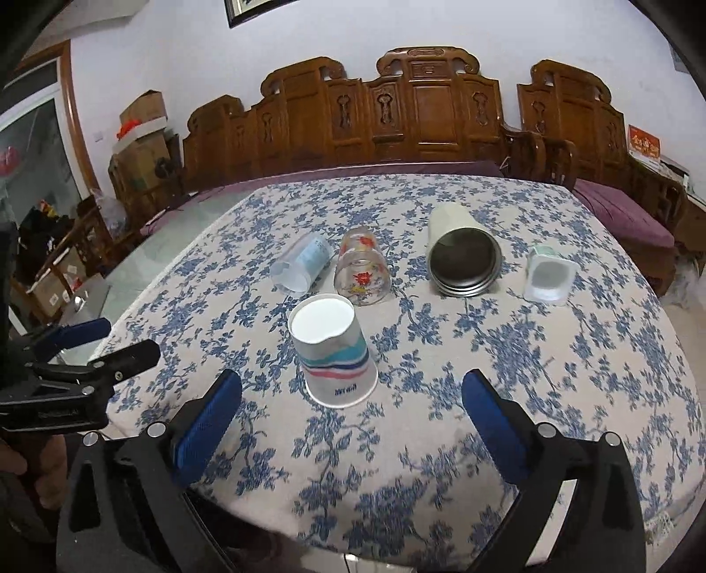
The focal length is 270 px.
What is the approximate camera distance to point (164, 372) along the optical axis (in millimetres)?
289

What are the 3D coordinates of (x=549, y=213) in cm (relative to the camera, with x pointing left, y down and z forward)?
(-42.5, -18.0, 45.0)

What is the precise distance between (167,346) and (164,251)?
45.0 cm

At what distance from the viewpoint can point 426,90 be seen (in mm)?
1024

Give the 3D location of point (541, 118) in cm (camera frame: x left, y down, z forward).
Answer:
(-95.4, -89.7, 88.7)

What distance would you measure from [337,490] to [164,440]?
16.1cm

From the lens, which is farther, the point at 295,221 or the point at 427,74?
the point at 427,74

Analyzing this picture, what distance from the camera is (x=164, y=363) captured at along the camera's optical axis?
0.989 feet

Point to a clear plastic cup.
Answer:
(301, 265)

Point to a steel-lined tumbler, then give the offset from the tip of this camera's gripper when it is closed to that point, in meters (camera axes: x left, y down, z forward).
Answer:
[461,258], offset (-0.138, -0.085, 0.192)

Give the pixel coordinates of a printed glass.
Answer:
[362, 273]

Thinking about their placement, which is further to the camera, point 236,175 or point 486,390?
point 236,175

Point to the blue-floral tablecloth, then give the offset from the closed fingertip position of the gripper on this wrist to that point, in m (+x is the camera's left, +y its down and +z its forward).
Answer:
(552,353), offset (-0.212, 0.023, 0.098)

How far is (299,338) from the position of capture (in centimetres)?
19.2

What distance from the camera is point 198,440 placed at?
0.237 ft

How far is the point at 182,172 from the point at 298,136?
104.9 cm

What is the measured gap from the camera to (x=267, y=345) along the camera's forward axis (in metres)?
0.303

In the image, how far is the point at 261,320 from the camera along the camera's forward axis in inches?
13.30

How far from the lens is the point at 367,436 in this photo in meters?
0.208

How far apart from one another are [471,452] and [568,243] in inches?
16.03

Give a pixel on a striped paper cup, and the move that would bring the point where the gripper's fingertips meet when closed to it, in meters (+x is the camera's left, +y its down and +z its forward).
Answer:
(334, 353), offset (0.013, 0.004, 0.066)

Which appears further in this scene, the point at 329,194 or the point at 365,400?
the point at 329,194

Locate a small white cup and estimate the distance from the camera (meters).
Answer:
(547, 276), 0.264 meters
